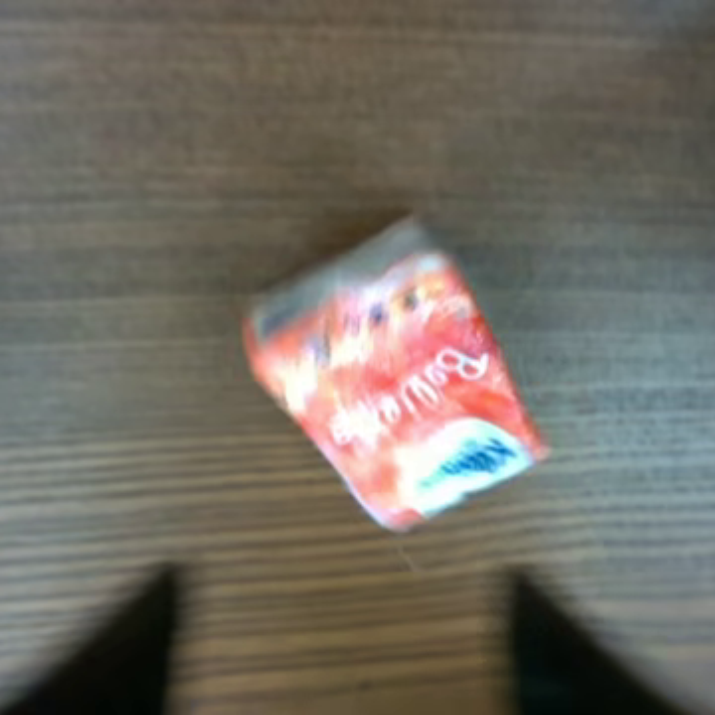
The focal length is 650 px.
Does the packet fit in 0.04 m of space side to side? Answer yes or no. No.
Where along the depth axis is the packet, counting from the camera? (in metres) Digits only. 0.160
